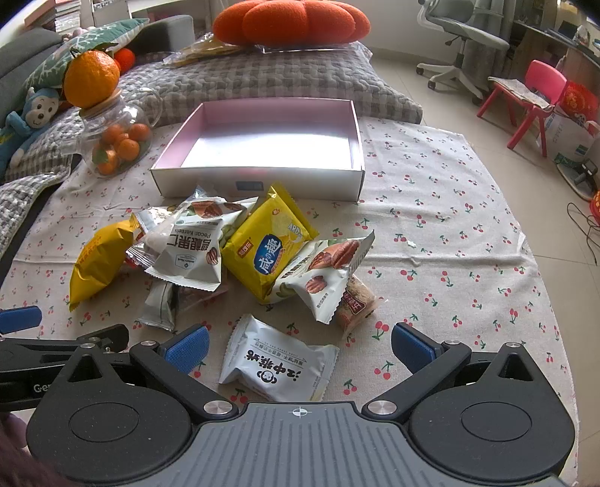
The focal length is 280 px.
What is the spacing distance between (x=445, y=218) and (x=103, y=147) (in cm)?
51.6

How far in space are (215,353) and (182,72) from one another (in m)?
0.558

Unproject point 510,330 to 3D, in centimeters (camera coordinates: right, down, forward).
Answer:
(20.9, 7.1, 21.5)

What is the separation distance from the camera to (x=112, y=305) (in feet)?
0.802

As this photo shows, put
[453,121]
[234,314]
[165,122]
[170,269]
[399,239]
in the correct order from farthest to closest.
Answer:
[453,121], [165,122], [399,239], [234,314], [170,269]

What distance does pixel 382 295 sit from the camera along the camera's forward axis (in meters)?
0.245

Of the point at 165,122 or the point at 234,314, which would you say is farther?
the point at 165,122

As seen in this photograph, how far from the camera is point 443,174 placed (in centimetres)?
35.1

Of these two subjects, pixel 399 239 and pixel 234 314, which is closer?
pixel 234 314

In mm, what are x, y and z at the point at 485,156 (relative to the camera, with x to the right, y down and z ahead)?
(779, -434, 939)

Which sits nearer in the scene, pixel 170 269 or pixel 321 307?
pixel 321 307

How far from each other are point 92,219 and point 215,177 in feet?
0.683

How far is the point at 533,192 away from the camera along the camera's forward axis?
0.821 meters

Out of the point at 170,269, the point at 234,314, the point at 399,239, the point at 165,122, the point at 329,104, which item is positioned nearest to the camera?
the point at 170,269

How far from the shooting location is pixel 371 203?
0.312 metres

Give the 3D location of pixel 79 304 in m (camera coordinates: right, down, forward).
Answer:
(-0.253, 0.052, 0.243)

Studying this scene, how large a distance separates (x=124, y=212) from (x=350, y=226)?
295 millimetres

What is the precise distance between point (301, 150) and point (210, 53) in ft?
1.313

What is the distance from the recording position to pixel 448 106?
3.977 feet

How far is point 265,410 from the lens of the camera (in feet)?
0.186

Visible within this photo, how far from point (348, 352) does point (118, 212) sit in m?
0.340

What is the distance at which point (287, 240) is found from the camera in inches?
9.50

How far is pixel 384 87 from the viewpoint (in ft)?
1.379
